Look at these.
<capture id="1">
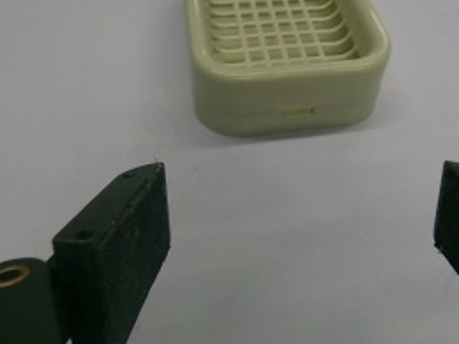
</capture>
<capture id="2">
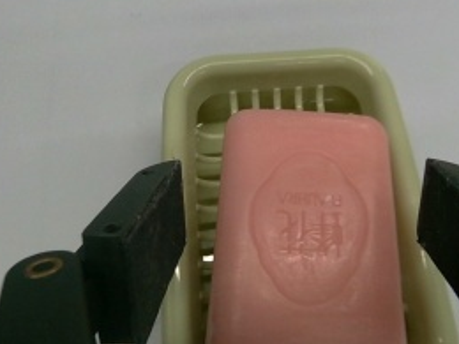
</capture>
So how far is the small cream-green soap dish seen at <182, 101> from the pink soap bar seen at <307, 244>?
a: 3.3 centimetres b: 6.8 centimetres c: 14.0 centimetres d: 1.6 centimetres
b
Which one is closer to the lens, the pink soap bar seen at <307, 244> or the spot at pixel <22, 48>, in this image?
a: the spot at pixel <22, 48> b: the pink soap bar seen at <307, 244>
b
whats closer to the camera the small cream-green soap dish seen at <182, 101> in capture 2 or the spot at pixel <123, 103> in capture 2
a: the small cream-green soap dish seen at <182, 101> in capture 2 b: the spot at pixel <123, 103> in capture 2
a
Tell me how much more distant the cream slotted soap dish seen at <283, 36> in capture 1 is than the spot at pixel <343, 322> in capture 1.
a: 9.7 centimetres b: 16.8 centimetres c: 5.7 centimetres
c
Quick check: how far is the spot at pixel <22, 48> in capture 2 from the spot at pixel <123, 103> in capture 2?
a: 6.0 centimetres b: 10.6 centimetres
a
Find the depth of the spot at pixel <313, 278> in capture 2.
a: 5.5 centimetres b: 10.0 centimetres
b
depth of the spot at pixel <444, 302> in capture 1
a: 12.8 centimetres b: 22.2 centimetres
a
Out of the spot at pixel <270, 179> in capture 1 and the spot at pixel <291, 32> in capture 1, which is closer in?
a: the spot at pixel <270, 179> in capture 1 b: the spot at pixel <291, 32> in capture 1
a
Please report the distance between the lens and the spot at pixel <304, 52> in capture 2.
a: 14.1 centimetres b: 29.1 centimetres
a
